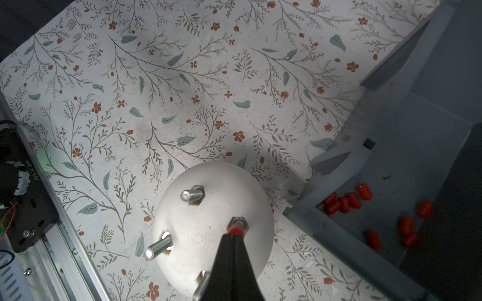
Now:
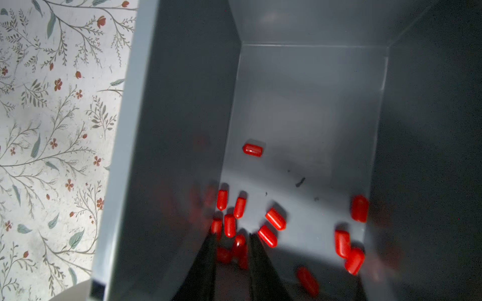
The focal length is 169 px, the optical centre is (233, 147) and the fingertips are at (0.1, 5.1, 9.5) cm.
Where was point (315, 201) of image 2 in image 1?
[393, 193]
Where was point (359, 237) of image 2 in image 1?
[418, 225]
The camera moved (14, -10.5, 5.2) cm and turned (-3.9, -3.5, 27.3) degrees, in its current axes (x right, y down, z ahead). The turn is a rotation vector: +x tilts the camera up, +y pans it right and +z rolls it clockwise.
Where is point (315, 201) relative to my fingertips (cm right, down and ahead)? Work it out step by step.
Same point in image 1: (393, 193)
Lens distortion: small
Corrected for the turn = (393, 193) rotated by (3.9, 3.5, -27.3) degrees = (414, 98)
Disparity in y = 98 - 201 = -103 px
Pixels from centre = 98 - 147 = -49 px
Depth = (focal length × move down - pixels from centre × move ahead) / disparity = (169 × (-10.5) - (-49) × 5.2) / (-103) = (-1774.5 - (-254.8)) / (-103) = -1519.7 / (-103) = 14.8 cm
Right of the camera ≈ 7.2 cm
Down from the camera ≈ 4.4 cm
Offset = (right, down, depth) - fingertips = (7.2, 4.4, 14.8) - (0.1, 5.1, 9.5) = (7.1, -0.7, 5.3) cm
Would the fingertips close on that exact spot? no
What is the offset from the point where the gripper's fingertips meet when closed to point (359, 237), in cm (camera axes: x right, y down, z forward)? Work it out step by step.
Same point in image 1: (418, 225)
Lens distortion: small
Corrected for the turn = (418, 225) rotated by (3.9, 3.5, -27.3) degrees = (454, 116)
Disparity in y = 116 - 237 = -121 px
Pixels from centre = 116 - 147 = -31 px
Depth = (focal length × move down - pixels from centre × move ahead) / disparity = (169 × (-10.5) - (-31) × 5.2) / (-121) = (-1774.5 - (-161.2)) / (-121) = -1613.3 / (-121) = 13.3 cm
Right of the camera ≈ 9.9 cm
Down from the camera ≈ 6.6 cm
Offset = (right, down, depth) - fingertips = (9.9, 6.6, 13.3) - (0.1, 5.1, 9.5) = (9.8, 1.5, 3.8) cm
Would the fingertips close on that exact spot? no
